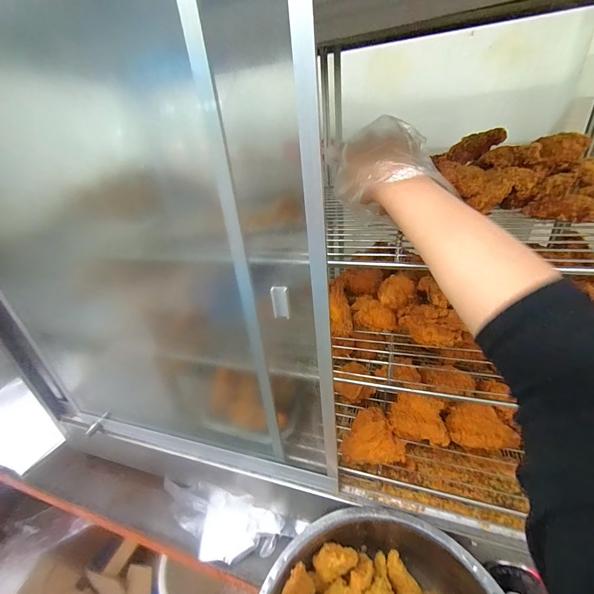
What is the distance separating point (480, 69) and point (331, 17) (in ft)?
2.392

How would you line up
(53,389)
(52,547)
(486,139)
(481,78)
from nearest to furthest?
(486,139)
(53,389)
(481,78)
(52,547)

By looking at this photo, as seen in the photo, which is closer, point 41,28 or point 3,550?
point 41,28

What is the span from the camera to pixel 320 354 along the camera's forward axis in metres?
0.340

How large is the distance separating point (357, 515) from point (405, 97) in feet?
3.667

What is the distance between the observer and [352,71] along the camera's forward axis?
33.42 inches

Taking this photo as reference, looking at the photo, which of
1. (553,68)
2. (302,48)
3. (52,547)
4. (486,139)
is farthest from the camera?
(52,547)

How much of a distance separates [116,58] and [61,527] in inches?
76.81

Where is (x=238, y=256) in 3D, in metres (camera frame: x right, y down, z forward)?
(-0.063, -0.043, 0.317)

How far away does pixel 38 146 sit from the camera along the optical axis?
68.3 centimetres

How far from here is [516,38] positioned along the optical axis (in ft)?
2.520

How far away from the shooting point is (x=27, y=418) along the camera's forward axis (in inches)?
41.17

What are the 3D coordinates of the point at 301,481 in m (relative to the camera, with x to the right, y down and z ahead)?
(0.007, 0.313, 0.503)

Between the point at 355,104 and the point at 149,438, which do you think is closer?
the point at 149,438

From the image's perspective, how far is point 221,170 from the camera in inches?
10.60

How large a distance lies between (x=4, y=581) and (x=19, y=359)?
5.149 ft

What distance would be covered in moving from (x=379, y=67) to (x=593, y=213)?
0.793 metres

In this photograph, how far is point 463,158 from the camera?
46.7 centimetres

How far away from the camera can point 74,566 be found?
4.230 ft

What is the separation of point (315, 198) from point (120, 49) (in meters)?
0.784

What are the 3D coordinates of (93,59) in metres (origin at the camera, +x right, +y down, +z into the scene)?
(-0.451, -0.528, 0.660)

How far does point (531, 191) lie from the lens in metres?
0.394
